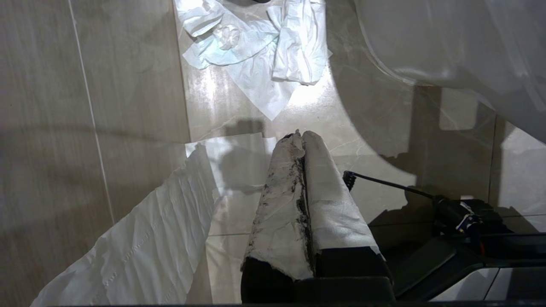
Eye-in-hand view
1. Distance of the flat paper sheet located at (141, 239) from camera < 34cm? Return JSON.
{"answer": true}
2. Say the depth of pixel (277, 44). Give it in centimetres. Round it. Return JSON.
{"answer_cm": 50}
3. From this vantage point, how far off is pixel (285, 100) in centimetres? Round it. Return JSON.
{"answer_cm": 54}
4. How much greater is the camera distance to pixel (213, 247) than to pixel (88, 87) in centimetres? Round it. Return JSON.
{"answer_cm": 33}
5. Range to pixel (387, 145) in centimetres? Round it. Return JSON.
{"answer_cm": 53}
